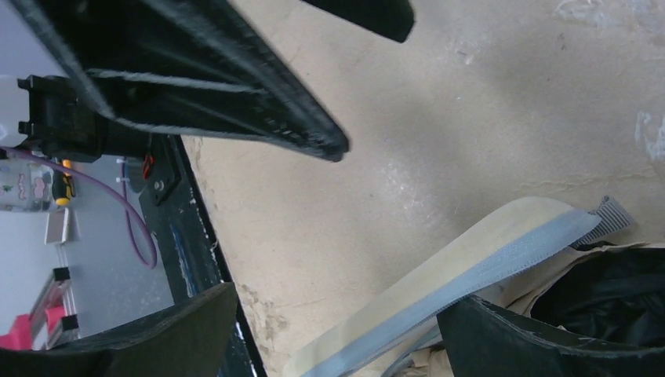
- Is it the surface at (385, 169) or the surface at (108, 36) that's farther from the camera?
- The surface at (385, 169), I'd say.
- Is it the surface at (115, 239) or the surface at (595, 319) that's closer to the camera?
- The surface at (595, 319), it seems.
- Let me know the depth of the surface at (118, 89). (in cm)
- Maybe 11 cm.
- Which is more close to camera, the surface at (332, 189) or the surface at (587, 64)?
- The closer one is the surface at (587, 64).
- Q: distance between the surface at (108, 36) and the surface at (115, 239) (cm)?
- Looks like 58 cm.
